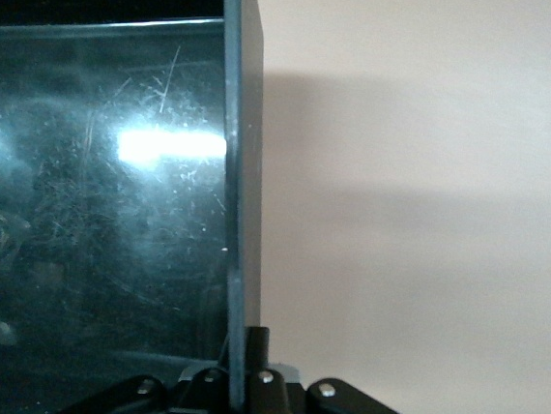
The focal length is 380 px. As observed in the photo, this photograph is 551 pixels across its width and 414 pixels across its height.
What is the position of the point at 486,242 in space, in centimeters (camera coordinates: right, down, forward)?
(17.9, 3.0, 31.4)

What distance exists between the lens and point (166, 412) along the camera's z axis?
97 millimetres

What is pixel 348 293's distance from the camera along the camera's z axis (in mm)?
321

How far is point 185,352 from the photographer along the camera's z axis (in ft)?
0.703

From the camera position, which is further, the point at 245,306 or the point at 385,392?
the point at 385,392

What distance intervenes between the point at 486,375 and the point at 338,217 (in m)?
0.203

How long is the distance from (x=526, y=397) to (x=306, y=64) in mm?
356

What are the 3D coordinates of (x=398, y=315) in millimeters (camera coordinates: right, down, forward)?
(108, 95, 324)

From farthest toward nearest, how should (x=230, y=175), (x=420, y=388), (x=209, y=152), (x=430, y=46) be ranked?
1. (x=420, y=388)
2. (x=430, y=46)
3. (x=209, y=152)
4. (x=230, y=175)

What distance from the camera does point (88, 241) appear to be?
8.44 inches

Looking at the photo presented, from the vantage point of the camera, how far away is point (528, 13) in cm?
28.6

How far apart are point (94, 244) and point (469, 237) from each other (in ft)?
0.938

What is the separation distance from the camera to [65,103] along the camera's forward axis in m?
0.209

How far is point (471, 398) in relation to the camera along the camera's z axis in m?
0.338

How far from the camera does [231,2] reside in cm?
9.7

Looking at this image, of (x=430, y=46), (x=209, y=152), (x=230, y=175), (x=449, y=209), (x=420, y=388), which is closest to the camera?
(x=230, y=175)

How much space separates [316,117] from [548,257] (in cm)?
23.3

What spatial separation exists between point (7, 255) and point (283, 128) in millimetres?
205

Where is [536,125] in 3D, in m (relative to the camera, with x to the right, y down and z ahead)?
(0.210, -0.066, 0.299)

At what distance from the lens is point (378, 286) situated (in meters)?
0.320

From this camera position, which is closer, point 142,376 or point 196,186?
point 142,376

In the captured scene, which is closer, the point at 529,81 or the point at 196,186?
the point at 196,186

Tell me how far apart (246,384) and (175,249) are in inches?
4.46
